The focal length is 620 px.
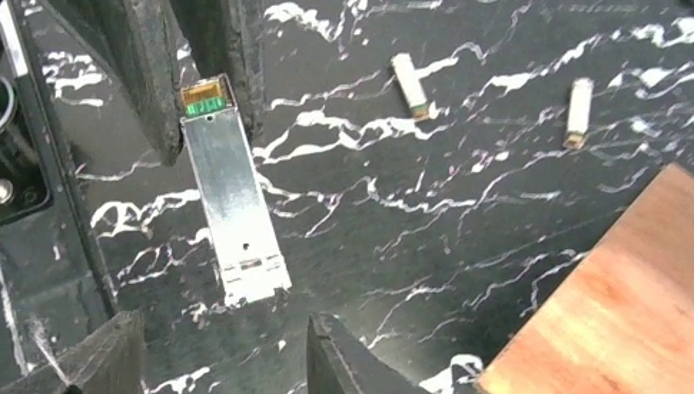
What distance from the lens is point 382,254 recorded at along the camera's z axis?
0.448 meters

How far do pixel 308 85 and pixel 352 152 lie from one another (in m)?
0.069

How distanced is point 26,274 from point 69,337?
0.060 metres

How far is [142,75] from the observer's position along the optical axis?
5.49 inches

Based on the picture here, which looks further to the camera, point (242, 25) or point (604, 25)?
point (604, 25)

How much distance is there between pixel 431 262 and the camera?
1.472 feet

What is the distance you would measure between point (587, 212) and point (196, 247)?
11.13 inches

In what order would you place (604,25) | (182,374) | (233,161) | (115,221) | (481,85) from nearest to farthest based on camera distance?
(233,161)
(182,374)
(115,221)
(481,85)
(604,25)

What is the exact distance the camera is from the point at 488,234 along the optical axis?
18.19 inches

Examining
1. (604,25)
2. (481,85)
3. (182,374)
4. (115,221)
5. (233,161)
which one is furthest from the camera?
(604,25)

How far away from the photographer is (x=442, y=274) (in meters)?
0.446

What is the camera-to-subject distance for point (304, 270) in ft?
1.436

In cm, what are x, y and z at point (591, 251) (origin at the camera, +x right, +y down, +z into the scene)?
(16.6, 3.9, 45.3)

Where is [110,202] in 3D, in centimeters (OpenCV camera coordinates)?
(-17.7, 0.4, 44.6)

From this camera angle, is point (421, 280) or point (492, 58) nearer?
point (421, 280)

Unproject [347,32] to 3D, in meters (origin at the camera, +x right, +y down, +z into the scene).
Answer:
(-0.002, -0.134, 0.530)

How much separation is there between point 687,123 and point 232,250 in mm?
481

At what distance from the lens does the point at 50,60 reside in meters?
0.496

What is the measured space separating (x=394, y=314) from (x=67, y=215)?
250 millimetres

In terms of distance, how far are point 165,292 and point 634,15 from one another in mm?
440

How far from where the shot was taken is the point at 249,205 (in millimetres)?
134

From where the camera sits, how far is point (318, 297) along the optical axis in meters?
0.430

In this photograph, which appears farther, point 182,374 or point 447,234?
point 447,234
